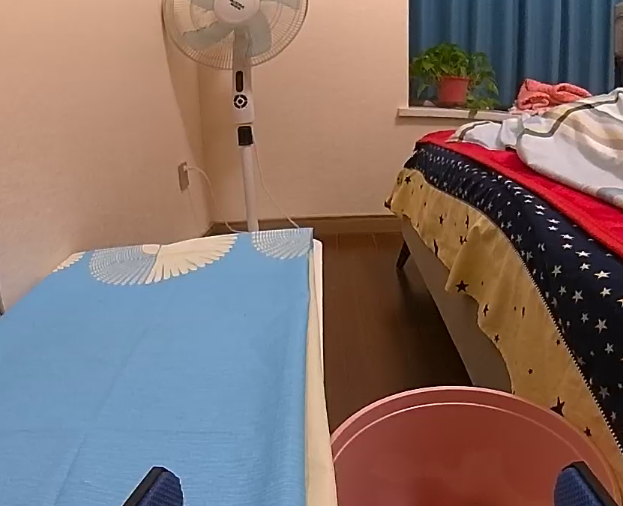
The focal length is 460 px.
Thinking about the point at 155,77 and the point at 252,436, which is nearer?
the point at 252,436

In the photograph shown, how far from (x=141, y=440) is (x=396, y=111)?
5.169ft

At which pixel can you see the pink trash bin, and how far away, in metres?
[426,411], 0.410 metres

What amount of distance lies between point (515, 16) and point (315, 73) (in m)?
1.264

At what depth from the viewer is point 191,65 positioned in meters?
1.564

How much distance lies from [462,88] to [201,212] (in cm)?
118.7

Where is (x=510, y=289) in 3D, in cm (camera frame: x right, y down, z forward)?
(24.1, 3.9, 52.2)

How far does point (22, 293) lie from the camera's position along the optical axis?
631 millimetres

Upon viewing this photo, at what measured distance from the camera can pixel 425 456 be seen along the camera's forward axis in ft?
1.359

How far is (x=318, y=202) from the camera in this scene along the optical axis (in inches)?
70.52

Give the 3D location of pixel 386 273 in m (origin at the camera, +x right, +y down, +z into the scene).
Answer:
(0.243, 0.064, 1.490)

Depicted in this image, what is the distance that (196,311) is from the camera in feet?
1.768

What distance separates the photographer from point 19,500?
10.23 inches

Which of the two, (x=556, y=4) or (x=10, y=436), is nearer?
(x=10, y=436)

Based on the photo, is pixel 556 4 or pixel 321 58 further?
pixel 556 4

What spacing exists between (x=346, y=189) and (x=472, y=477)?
1.447 metres

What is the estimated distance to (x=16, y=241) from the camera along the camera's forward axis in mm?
622

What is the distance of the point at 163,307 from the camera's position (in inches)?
21.91
